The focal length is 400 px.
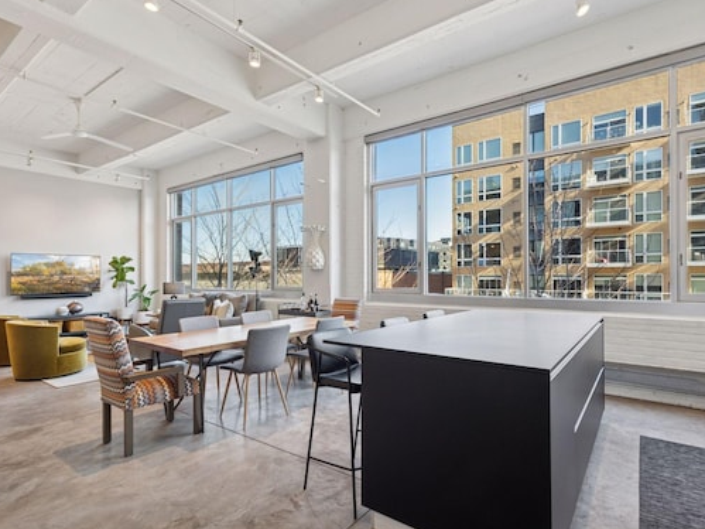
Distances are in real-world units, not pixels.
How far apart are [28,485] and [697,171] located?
19.6ft

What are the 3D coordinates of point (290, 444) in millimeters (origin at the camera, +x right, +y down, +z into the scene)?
(-466, 1392, 3166)

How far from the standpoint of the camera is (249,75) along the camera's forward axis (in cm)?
553

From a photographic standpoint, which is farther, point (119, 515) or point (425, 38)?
point (425, 38)

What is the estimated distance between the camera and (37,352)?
5.41 metres

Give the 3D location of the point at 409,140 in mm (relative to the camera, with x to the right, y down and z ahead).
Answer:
(878, -1871, 6096)

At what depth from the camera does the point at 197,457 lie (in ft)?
9.93

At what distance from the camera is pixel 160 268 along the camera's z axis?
10.6 metres

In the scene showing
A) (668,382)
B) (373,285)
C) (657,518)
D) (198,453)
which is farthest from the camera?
(373,285)

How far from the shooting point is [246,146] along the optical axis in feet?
27.5

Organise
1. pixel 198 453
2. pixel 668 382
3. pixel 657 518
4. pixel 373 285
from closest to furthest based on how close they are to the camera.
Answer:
pixel 657 518 → pixel 198 453 → pixel 668 382 → pixel 373 285

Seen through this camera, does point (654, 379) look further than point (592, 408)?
Yes

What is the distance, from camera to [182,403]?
4.29 meters

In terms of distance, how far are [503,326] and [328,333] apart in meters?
1.22

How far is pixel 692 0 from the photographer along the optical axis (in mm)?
3600

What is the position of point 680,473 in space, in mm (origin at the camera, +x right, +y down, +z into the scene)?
(2158, 1373, 2444)

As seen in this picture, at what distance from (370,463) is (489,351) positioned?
0.85 m

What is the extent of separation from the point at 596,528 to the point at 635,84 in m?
4.31

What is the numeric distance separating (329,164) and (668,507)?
5.69m

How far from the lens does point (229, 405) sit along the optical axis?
4203 mm

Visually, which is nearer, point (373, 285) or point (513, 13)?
point (513, 13)

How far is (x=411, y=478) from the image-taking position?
1.87 m

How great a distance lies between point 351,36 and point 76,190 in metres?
8.00
